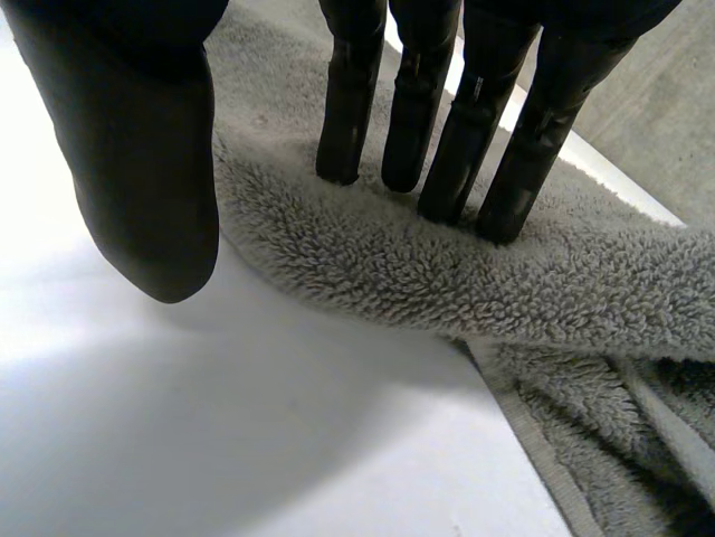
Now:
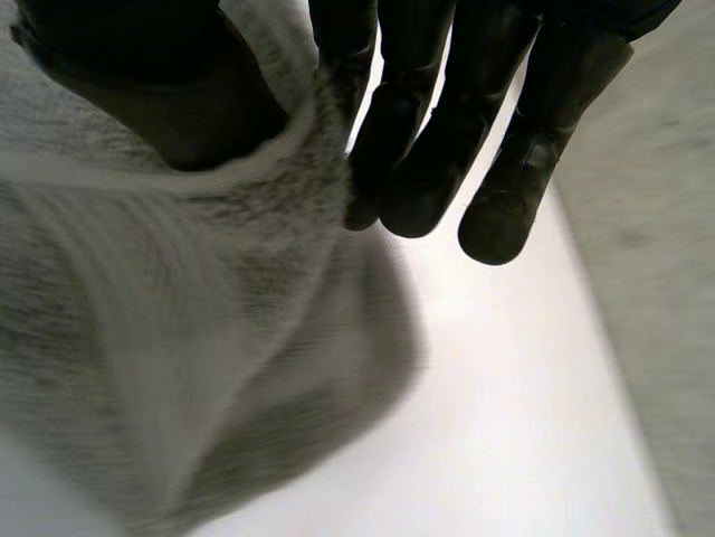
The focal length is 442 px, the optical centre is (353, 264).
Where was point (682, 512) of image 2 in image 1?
out of view
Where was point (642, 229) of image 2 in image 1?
out of view
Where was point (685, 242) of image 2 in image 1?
out of view
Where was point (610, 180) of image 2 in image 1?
[687, 169]
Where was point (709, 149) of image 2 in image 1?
out of view
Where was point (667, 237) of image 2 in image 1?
out of view
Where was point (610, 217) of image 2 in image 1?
[705, 201]
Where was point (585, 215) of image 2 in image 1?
[678, 208]
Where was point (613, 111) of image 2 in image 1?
[658, 110]
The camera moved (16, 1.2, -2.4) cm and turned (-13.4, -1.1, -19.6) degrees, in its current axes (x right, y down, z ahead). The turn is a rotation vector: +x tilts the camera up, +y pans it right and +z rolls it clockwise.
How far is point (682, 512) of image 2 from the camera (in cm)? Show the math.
In image 1: out of view, so can't triangulate
Estimated depth ≈ 51.1 cm
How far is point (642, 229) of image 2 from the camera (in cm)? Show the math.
In image 1: out of view, so can't triangulate
Estimated depth ≈ 54.1 cm
